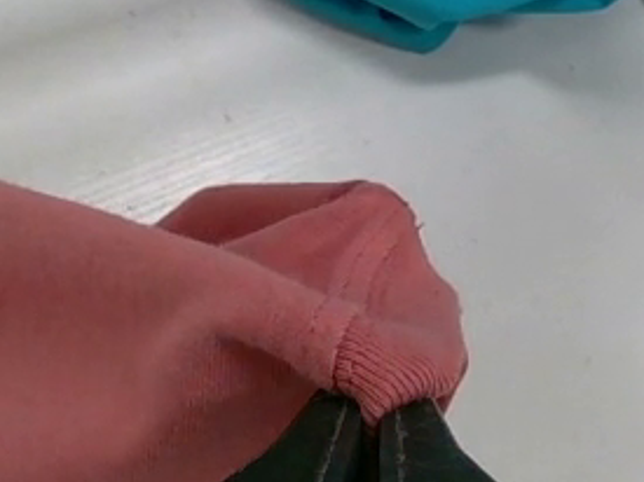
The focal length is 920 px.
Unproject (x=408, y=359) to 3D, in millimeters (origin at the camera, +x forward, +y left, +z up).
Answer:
(129, -12, -17)

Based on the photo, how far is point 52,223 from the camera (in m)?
0.20

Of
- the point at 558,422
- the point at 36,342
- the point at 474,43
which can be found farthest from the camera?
the point at 474,43

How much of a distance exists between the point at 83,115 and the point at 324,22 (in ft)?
0.41

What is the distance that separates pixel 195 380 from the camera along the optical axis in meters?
0.16

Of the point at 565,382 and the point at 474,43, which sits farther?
the point at 474,43

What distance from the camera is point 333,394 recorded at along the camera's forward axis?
5.08 inches

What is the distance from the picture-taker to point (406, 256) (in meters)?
0.17

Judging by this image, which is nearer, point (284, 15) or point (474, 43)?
point (284, 15)

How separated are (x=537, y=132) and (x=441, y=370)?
34.4 centimetres

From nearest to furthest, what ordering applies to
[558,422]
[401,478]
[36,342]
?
1. [401,478]
2. [36,342]
3. [558,422]

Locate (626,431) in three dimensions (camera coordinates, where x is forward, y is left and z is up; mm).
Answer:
(403, -139, -87)

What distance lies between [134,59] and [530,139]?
0.630ft

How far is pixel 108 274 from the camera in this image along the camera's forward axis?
179 mm

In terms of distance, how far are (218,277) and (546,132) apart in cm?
33.3

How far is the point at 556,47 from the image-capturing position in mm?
483

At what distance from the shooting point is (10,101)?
366 mm

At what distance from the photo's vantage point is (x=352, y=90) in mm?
425

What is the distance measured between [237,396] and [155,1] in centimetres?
29.0

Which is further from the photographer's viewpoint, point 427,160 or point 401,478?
point 427,160

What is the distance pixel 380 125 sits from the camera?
423mm

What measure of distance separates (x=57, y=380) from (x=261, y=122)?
222mm

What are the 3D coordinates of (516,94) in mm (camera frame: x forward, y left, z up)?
(460, -99, 74)
